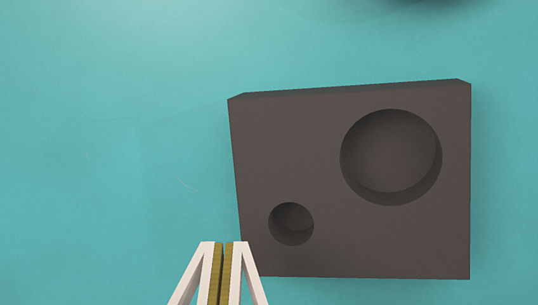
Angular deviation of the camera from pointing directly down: 17°
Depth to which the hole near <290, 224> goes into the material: 15 millimeters
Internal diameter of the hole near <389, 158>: 34 millimeters
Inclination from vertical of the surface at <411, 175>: 90°
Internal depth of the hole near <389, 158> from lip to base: 16 millimeters
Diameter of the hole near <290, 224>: 17 millimeters
